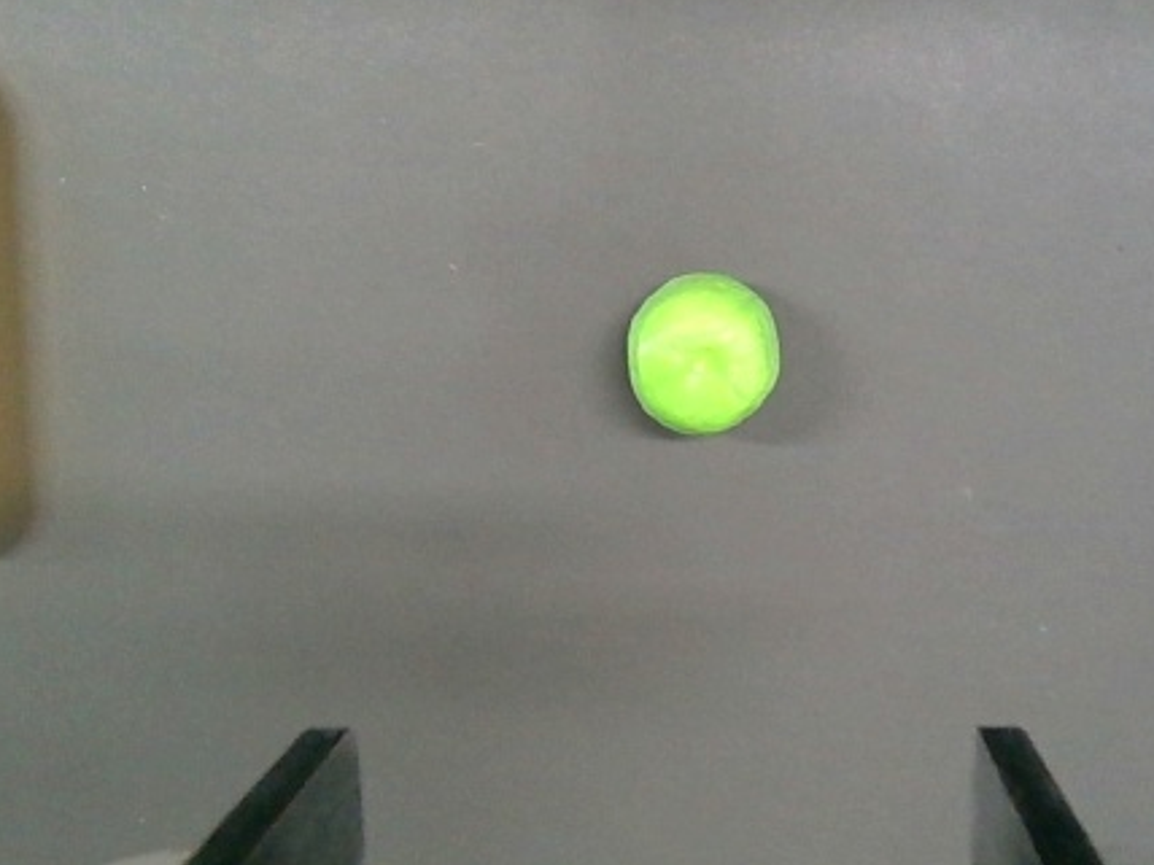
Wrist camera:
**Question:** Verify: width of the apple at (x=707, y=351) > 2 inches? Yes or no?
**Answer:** yes

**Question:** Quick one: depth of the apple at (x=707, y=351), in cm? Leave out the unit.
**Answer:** 46.5

